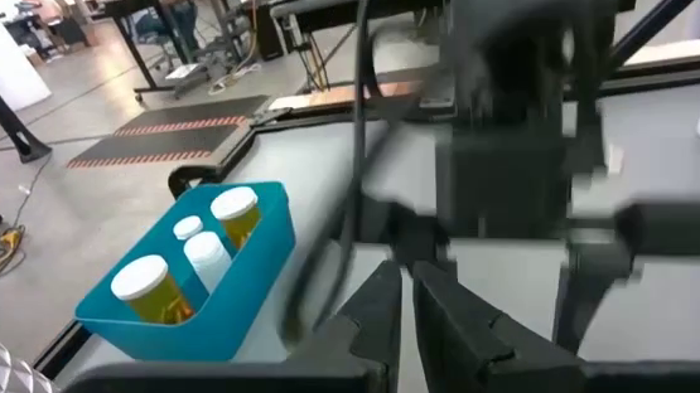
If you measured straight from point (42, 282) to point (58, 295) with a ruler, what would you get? 0.21 metres
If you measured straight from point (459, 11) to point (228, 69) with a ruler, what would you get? 4.55 metres
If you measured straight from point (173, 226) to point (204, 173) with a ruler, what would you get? 0.17 metres
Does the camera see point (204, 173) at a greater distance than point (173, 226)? Yes
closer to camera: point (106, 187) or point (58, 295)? Point (58, 295)
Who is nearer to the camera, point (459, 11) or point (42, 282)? Point (459, 11)
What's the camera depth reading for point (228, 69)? 4.34 metres
